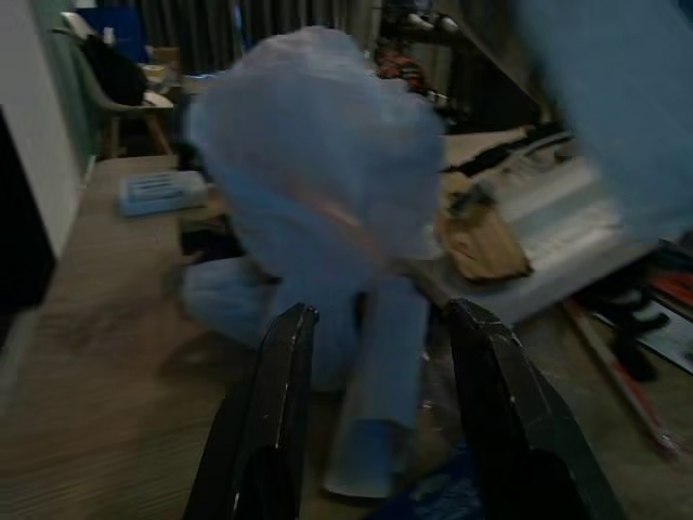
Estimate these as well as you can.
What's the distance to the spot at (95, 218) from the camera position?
From the viewpoint of this photo, the spot at (95, 218) is 39.0 centimeters away.
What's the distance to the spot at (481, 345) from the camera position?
From the viewpoint of this photo, the spot at (481, 345) is 8.4 centimeters away.
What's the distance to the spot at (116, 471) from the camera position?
From the viewpoint of this photo, the spot at (116, 471) is 18.3 centimeters away.
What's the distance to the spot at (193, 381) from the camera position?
From the viewpoint of this photo, the spot at (193, 381) is 22.8 centimeters away.
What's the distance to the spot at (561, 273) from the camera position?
From the viewpoint of this photo, the spot at (561, 273) is 24.3 centimeters away.
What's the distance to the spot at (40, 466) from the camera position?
From the viewpoint of this photo, the spot at (40, 466) is 18.4 centimeters away.
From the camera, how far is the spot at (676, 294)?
The distance between the lens and the spot at (676, 294) is 31.6 centimeters.
